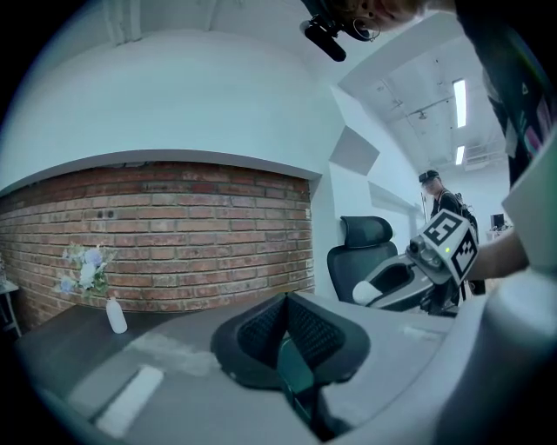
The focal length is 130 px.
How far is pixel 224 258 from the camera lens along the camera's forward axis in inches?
21.51

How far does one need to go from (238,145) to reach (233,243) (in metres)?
0.426

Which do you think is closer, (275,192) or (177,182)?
(177,182)

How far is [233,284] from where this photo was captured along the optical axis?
1.803 feet

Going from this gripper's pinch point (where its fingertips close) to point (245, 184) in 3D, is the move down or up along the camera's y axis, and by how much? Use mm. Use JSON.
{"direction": "up", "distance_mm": 247}

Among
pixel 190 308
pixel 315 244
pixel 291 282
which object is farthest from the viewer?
pixel 315 244

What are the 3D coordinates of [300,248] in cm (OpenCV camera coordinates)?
(11.3, 13.8, 73.0)

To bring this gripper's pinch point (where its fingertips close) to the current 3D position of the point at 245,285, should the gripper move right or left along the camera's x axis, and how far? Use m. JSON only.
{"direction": "left", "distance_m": 0.172}

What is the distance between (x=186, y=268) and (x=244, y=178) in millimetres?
492

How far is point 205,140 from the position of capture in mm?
421

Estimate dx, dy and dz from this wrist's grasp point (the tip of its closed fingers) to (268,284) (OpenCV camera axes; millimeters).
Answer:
(-69, 253, 513)

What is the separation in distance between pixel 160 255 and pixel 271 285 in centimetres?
52.4

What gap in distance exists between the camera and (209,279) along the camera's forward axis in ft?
1.656

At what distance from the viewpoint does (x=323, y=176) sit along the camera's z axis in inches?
27.00

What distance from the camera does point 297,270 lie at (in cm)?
70.5

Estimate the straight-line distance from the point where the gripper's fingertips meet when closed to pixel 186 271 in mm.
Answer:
558

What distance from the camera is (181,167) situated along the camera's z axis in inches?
19.07

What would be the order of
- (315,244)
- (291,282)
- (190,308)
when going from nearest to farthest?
1. (190,308)
2. (291,282)
3. (315,244)

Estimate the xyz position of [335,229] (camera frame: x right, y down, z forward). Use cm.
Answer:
(27.1, 2.6, 62.0)

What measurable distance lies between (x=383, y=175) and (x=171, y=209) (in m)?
1.671

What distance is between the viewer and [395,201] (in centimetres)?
137.9

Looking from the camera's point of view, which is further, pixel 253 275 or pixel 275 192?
pixel 275 192

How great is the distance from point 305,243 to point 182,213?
25.36 inches

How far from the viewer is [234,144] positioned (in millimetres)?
474

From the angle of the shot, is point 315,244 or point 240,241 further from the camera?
point 315,244

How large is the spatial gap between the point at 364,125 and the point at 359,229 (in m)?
0.680

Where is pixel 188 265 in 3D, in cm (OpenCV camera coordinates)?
(-38.8, 17.6, 47.3)
